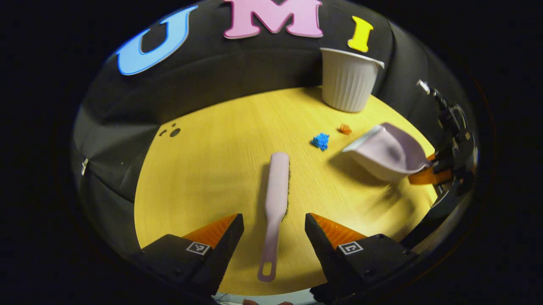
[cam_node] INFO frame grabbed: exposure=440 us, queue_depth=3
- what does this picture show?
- a fisheye view of a wooden-looking table with a pale pink brush, a dustpan-like scoop, a white ribbed bin and a couple of small colored scraps, with robot grippers around it.
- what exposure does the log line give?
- 440 us
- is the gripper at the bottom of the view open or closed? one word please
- open
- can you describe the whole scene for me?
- a light wood-colored table is seen through a fisheye lens, with black gripper fingers with orange parts reaching in from the bottom. a pale pink brush lies in the middle, while a white ribbed bin, a pinkish scoop and small blue and orange scraps sit toward the right. behind the table is a dark covering with big colorful letters on it.
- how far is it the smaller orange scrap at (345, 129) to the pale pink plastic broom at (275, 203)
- approx. 30.2 cm
